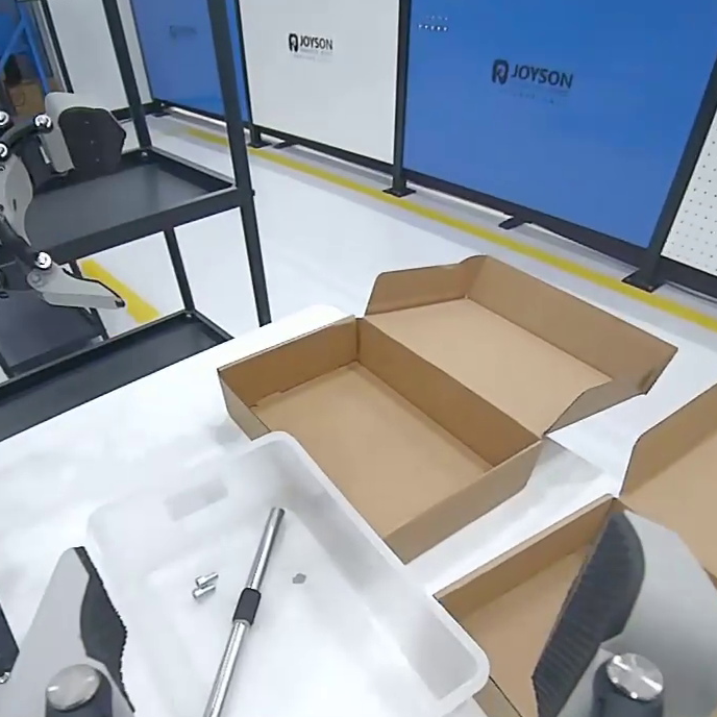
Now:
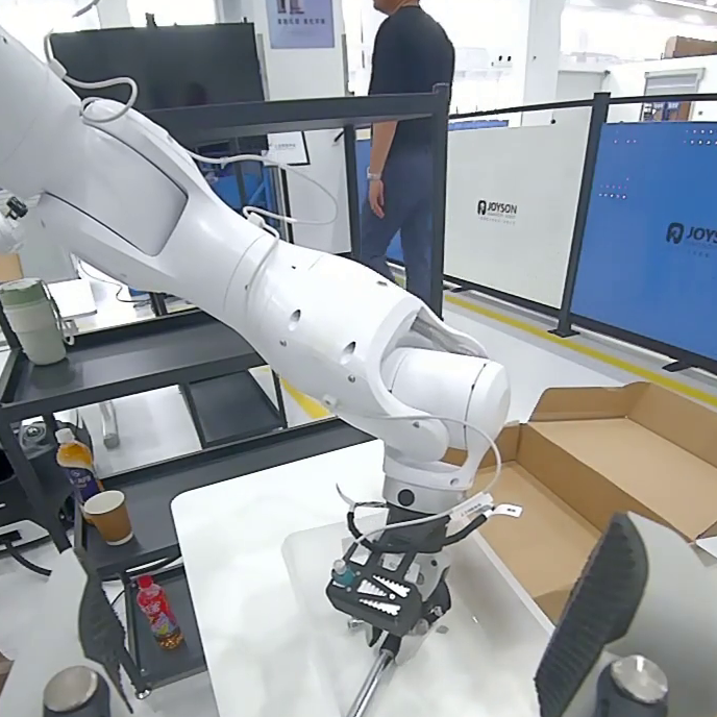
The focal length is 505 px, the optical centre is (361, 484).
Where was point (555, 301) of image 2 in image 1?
[387, 155]
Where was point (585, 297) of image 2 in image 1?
[415, 148]
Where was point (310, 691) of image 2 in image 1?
[159, 694]
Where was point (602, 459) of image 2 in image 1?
[448, 352]
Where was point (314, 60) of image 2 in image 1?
out of view
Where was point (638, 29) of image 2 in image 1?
out of view
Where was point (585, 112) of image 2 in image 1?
out of view
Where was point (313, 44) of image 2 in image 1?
out of view
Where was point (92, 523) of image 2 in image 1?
out of view
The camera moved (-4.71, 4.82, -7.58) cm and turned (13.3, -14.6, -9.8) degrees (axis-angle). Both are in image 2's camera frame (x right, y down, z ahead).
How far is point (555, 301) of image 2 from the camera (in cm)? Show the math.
In image 1: (387, 155)
Lens distortion: too large to triangulate
Depth by eye ≈ 294.6 cm
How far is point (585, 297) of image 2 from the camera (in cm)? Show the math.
In image 1: (415, 148)
Lens distortion: too large to triangulate
Depth by eye ≈ 276.0 cm
